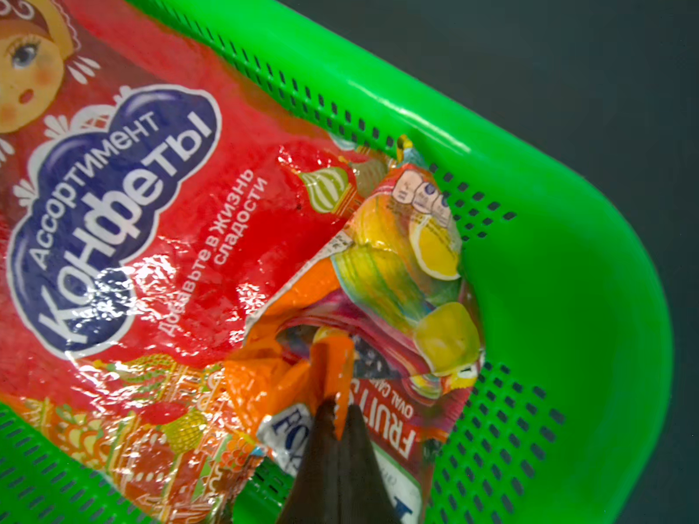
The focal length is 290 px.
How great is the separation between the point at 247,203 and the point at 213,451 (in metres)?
0.098

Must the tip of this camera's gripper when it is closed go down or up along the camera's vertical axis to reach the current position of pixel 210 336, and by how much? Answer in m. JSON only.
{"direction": "up", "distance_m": 0.022}

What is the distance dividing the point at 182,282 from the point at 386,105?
0.348 ft

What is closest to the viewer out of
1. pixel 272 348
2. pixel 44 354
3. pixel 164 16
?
pixel 272 348

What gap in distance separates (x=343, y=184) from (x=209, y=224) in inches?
2.30

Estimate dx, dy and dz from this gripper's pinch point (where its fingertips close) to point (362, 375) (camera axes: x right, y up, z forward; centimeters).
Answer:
(0.7, 1.5, 0.4)

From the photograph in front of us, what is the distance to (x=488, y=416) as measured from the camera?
0.158 m

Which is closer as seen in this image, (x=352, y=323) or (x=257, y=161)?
(x=352, y=323)

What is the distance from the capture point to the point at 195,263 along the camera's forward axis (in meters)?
0.111

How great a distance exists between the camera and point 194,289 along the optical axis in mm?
111

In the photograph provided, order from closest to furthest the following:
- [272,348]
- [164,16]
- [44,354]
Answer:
[272,348], [44,354], [164,16]

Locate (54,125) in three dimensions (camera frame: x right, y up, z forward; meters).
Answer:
(-0.119, 0.051, 0.107)

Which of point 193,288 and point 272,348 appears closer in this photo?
point 272,348

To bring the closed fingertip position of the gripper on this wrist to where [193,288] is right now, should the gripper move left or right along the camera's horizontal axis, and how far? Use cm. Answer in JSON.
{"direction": "left", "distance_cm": 5.8}

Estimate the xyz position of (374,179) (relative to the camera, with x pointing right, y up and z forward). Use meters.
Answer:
(0.011, 0.035, 0.134)

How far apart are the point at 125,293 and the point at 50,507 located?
10.6cm

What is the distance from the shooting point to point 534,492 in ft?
0.411

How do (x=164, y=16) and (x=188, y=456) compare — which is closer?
(x=188, y=456)

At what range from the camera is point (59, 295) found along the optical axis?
0.106 metres

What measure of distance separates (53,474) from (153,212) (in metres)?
0.133

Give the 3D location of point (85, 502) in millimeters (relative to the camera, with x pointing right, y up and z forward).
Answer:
(-126, -107, 130)

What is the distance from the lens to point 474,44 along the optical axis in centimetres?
22.3

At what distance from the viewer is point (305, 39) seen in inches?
4.68

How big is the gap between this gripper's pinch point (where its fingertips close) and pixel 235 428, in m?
0.055

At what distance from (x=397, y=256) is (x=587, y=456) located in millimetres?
101

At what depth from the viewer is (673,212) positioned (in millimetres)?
209

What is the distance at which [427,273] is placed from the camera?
10.9cm
